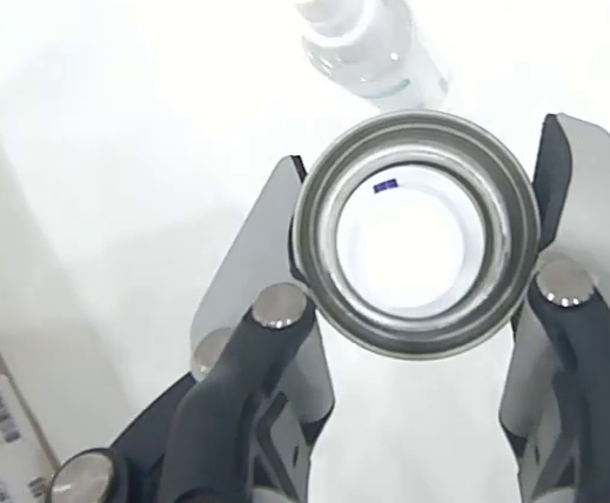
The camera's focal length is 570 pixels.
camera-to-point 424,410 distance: 287 millimeters
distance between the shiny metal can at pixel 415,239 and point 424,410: 210 millimeters
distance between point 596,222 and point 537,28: 192 millimeters
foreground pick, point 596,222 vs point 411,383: Point 596,222
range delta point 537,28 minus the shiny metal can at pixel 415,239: 146 millimeters
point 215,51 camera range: 305 millimeters
